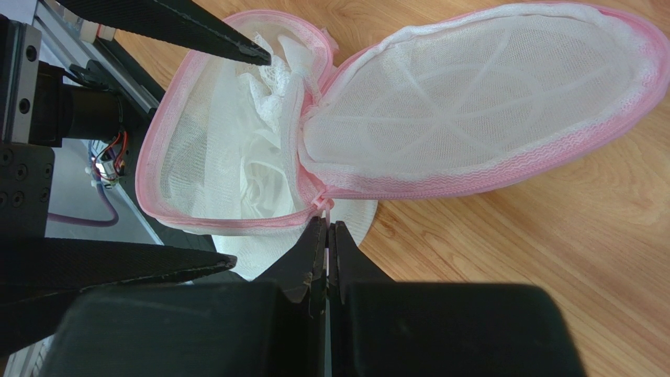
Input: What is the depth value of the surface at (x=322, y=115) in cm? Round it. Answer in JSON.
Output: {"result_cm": 19}
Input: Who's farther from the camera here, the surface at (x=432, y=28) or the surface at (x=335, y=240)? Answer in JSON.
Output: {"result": "surface at (x=432, y=28)"}
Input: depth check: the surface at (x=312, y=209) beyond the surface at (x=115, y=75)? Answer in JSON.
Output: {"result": false}
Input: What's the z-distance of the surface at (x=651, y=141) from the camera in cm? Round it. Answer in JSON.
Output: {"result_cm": 18}
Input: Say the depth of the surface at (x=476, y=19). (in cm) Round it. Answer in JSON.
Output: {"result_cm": 20}
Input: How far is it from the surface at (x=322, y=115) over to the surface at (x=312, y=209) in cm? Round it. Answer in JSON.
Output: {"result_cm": 7}
